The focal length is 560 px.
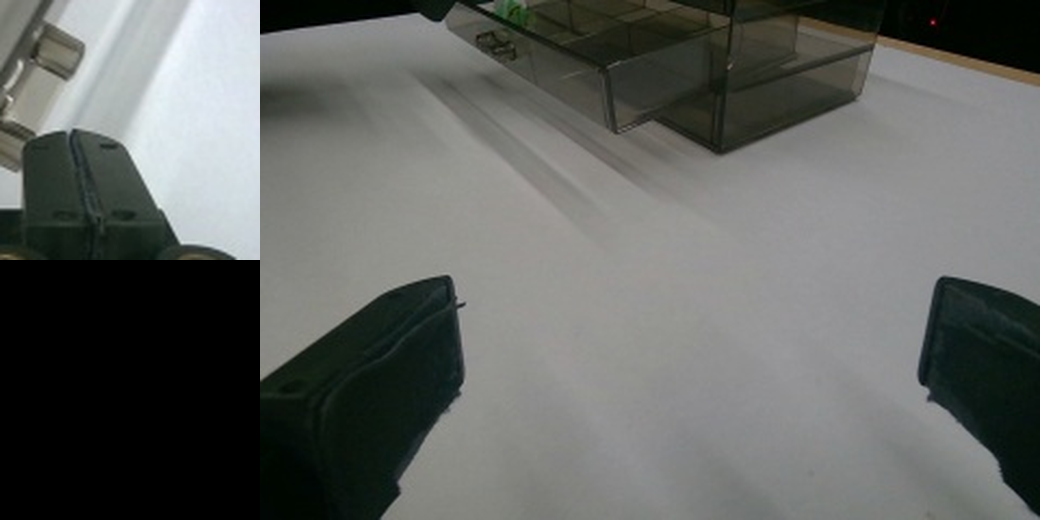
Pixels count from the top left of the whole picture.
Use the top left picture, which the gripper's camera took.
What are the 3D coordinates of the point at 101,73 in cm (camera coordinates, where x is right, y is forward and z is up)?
(-1.0, 18.7, 1.8)

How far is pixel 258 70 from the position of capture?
19.9 cm

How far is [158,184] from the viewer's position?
6.99 inches

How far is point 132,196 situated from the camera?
0.09 metres

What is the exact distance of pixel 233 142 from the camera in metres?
0.19

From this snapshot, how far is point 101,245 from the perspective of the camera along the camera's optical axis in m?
0.08

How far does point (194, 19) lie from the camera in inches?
7.93

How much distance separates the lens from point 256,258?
17.6cm

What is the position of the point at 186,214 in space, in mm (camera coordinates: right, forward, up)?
(17, 176, -26)

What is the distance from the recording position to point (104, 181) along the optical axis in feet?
0.32

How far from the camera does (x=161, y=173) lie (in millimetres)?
179
